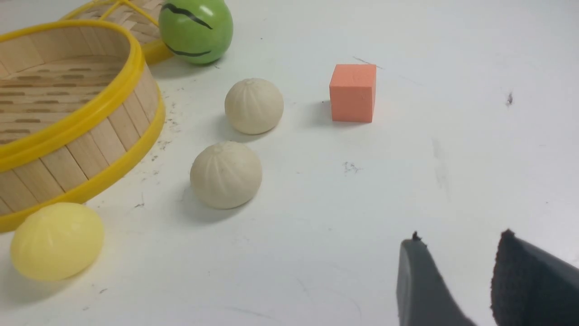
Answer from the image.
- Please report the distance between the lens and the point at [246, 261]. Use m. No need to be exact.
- ~0.26 m
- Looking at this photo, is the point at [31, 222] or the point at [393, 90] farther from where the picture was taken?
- the point at [393, 90]
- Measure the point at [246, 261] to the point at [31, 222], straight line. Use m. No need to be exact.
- ~0.14 m
